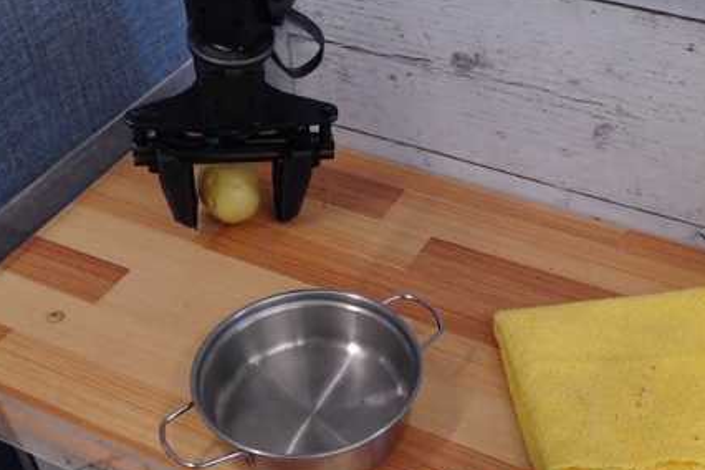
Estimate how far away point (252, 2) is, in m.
0.431
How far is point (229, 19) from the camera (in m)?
0.439
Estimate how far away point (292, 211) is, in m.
0.538
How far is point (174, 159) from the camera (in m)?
0.494
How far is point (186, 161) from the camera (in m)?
0.496
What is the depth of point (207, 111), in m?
0.477
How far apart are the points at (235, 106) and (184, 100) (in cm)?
3.5
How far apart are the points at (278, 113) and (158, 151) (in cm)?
6.2
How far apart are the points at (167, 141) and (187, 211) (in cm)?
4.2
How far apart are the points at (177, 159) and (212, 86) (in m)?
0.046
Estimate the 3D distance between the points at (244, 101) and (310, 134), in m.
0.051
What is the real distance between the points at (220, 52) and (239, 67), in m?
0.011
